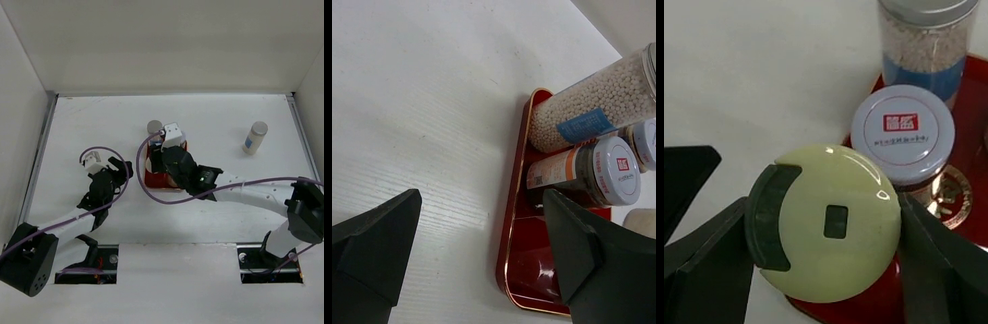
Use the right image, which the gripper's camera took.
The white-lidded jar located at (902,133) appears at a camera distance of 25 centimetres.
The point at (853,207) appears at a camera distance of 13 centimetres.
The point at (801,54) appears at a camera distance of 40 centimetres.
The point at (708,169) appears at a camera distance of 26 centimetres.
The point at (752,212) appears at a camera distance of 13 centimetres.
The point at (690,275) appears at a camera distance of 8 centimetres.
